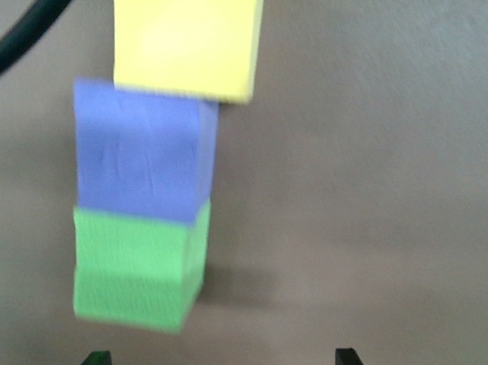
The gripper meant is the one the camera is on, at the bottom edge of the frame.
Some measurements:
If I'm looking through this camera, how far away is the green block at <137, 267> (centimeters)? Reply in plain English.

The distance between the lens and the green block at <137, 267> is 18.9cm.

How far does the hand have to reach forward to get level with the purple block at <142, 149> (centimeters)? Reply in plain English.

Looking down the gripper's axis, the fingertips are behind the purple block at <142, 149> by 2.0cm.

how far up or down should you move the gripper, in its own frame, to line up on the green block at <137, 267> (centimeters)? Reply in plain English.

The TCP, moving up or down in gripper coordinates to center on the green block at <137, 267>, needs to go 3.1cm up.

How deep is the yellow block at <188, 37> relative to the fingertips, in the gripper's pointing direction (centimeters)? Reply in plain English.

The remaining forward travel before the fingers are even with the yellow block at <188, 37> is 1.0cm.

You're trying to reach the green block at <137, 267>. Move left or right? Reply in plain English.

To reach the green block at <137, 267>, the hand has to go left.

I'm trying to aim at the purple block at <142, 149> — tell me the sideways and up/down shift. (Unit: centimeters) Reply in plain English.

Lining up the fingers on the purple block at <142, 149> means moving them 3.8cm left and 8.9cm up.

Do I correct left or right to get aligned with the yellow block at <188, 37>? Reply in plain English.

Horizontally, the yellow block at <188, 37> is offset from the gripper to the left.

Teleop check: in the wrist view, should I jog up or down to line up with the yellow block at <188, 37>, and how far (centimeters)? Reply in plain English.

To bring the jaws onto the yellow block at <188, 37> vertically in the wrist view, the gripper should travel 13.5cm up.

